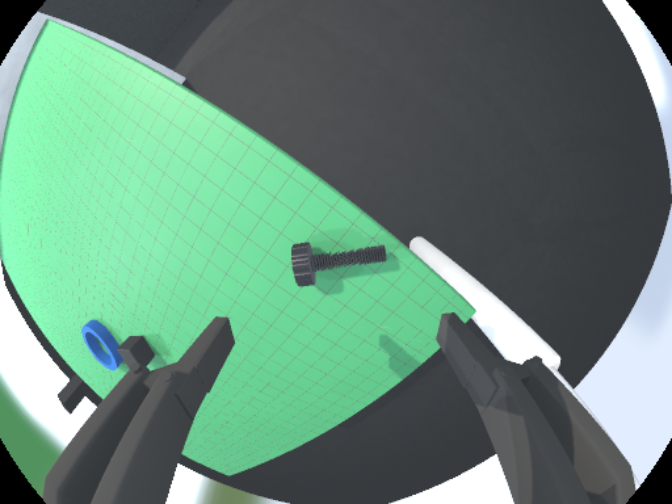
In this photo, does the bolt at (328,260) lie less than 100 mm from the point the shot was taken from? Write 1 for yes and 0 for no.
0
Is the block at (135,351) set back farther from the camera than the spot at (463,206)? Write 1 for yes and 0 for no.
0
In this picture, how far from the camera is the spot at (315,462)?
1847 mm.
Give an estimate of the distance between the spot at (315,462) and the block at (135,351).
2652 mm.
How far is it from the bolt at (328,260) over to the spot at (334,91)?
969 mm.
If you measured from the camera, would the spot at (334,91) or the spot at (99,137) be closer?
The spot at (99,137).
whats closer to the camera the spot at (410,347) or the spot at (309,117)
The spot at (410,347).
